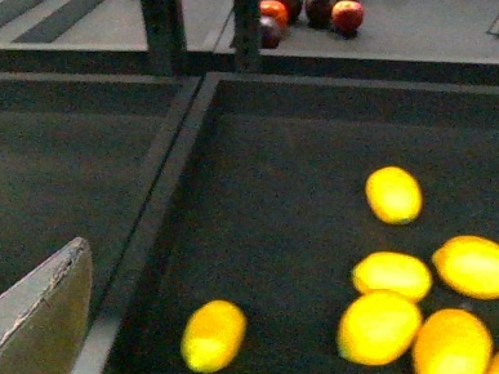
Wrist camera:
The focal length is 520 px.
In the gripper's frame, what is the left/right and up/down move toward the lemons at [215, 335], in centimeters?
left 5.2 cm, down 35.3 cm
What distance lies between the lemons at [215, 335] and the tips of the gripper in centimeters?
44.9 cm
